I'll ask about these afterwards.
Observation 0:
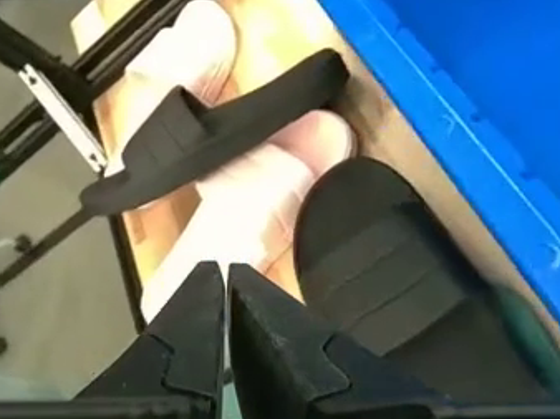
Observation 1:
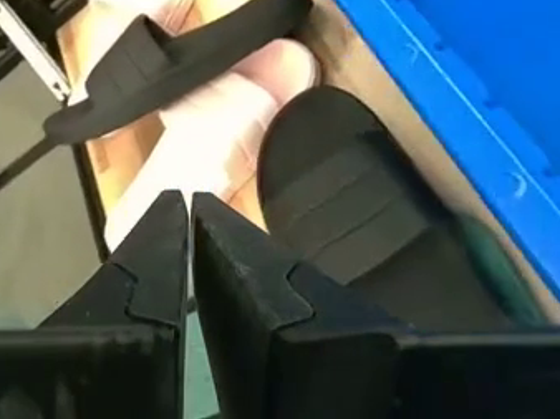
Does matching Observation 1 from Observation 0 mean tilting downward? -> yes
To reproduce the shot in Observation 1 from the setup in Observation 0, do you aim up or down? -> down
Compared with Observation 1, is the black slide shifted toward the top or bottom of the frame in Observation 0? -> bottom
